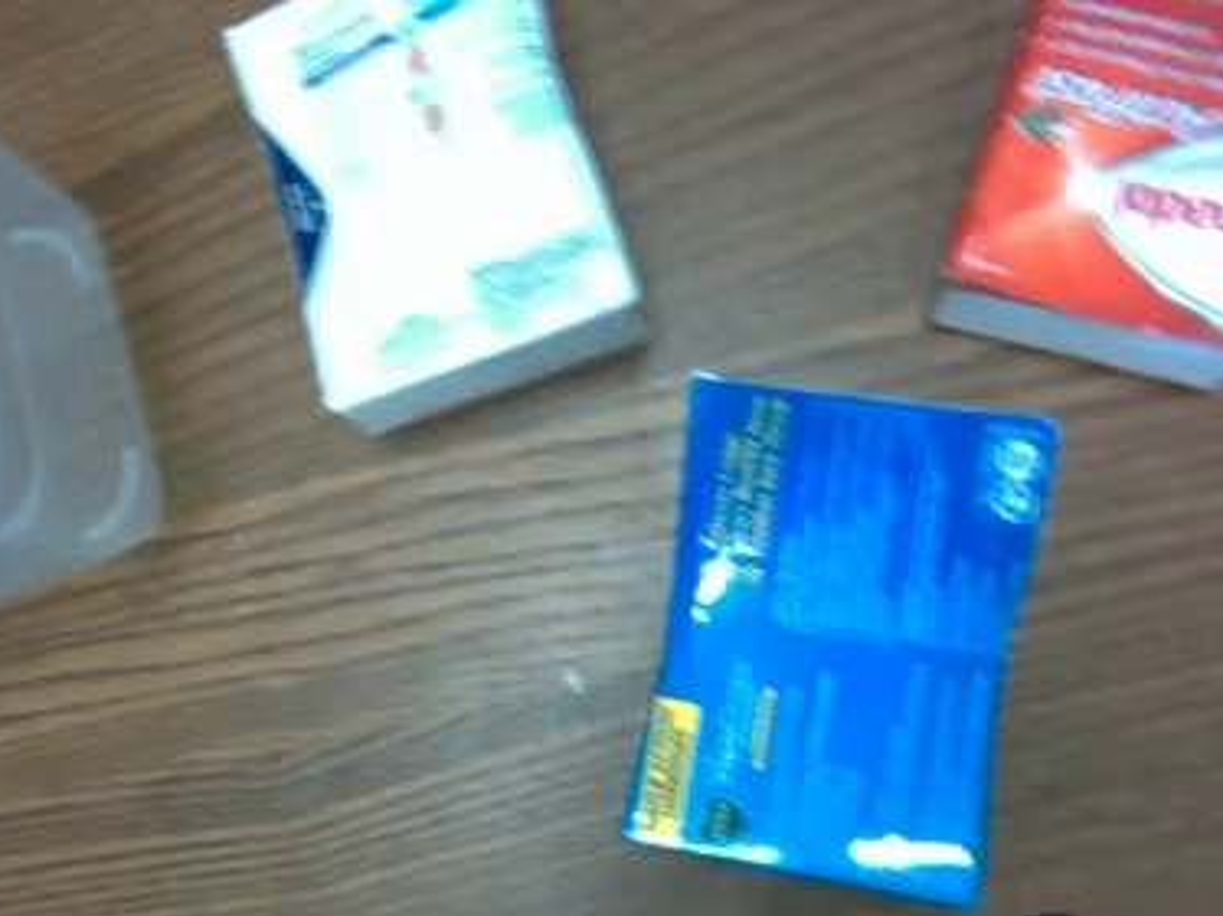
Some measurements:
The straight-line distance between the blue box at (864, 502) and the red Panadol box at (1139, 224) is 8.4 centimeters.
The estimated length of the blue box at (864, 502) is 10.9 centimeters.
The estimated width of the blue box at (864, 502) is 7.3 centimeters.
